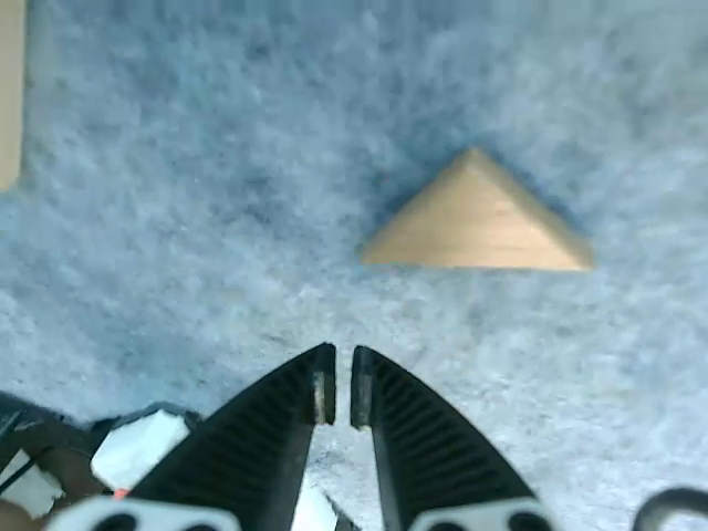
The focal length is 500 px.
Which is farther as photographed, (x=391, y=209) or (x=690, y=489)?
(x=690, y=489)

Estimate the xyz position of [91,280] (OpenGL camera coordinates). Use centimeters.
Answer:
(-8.2, -0.4, -14.9)

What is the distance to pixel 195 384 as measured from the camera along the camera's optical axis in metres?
0.178

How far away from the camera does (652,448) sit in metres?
0.144

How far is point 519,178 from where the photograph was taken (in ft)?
0.320

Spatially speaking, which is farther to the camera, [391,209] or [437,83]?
[391,209]

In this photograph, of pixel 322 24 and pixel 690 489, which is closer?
pixel 322 24

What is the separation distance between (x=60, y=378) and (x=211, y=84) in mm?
156

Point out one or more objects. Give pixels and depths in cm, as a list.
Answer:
- plain wooden triangle [476,225]: 9.8 cm

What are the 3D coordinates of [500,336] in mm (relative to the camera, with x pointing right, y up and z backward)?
(34, -18, -128)

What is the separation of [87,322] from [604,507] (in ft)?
0.607

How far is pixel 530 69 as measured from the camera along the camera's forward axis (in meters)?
0.083

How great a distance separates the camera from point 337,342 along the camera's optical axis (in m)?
0.144

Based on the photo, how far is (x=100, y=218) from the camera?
131mm

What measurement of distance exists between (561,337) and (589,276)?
2.1 cm

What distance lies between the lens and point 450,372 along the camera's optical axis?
0.142 meters

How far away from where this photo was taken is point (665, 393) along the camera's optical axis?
5.01 inches
